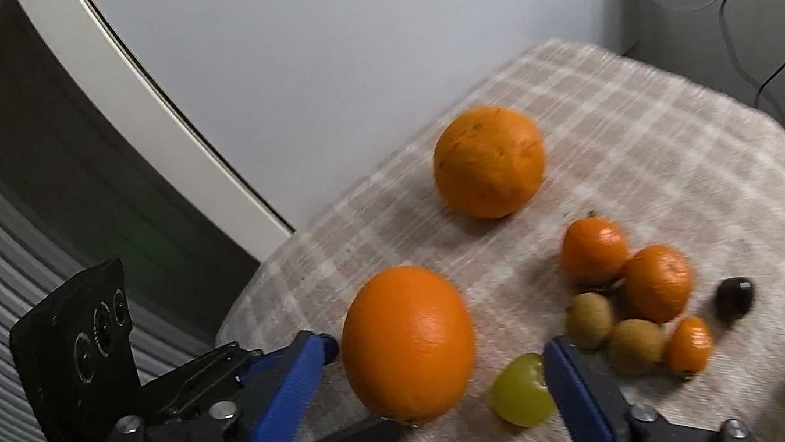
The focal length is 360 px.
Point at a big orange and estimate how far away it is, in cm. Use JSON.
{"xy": [409, 340], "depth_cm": 13.9}
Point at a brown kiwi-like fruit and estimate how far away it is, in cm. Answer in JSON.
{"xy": [635, 346], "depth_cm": 13.6}
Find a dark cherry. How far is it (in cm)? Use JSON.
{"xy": [735, 290], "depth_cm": 13.0}
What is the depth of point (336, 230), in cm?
26.8
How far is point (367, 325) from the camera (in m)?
0.15
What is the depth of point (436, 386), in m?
0.14
